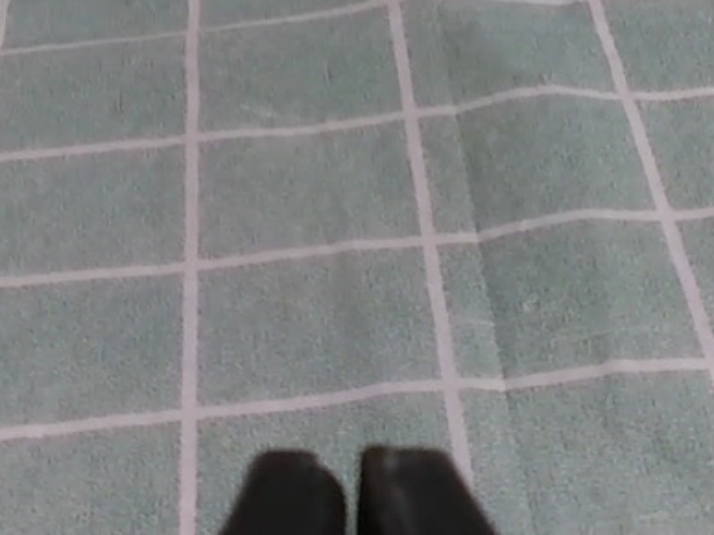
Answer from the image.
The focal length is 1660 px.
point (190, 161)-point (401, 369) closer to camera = Point (401, 369).
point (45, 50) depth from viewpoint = 38.7 cm.
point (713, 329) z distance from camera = 30.6 cm.
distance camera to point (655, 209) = 33.1 cm.
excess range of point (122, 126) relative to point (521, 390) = 6.5 cm.
